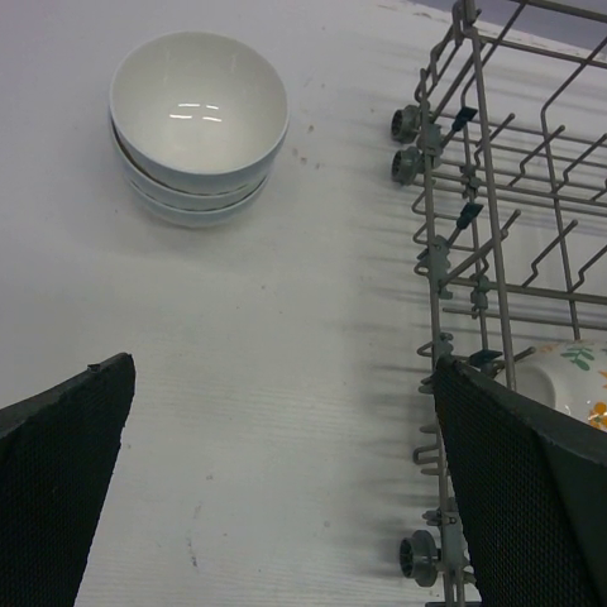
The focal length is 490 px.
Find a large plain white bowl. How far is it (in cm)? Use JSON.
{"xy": [197, 101], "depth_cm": 34.7}
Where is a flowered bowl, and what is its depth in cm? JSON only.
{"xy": [598, 382], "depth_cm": 28.0}
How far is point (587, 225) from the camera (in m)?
0.495
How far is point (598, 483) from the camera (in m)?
0.069
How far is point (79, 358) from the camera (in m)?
0.363
